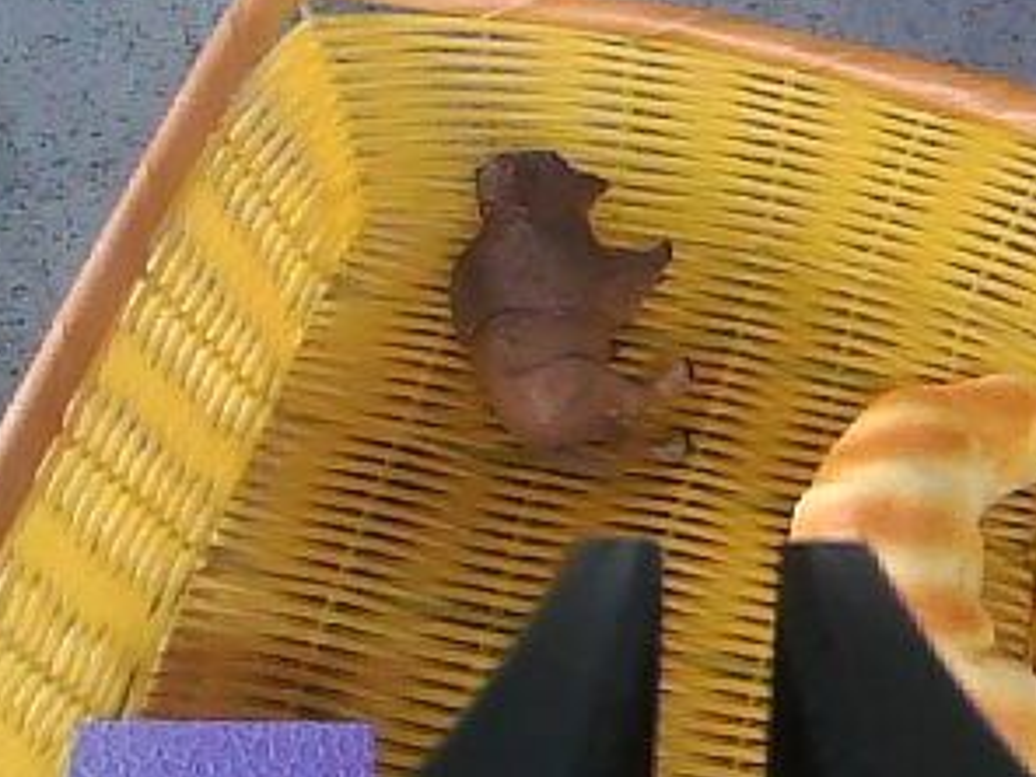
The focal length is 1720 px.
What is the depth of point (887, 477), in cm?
43.5
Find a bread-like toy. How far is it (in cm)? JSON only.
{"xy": [925, 460], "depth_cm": 43.9}
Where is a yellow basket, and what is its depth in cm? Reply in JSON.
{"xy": [250, 505], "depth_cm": 44.7}
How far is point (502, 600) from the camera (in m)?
0.444
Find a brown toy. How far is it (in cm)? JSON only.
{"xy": [544, 295], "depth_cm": 46.1}
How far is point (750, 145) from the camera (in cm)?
49.7
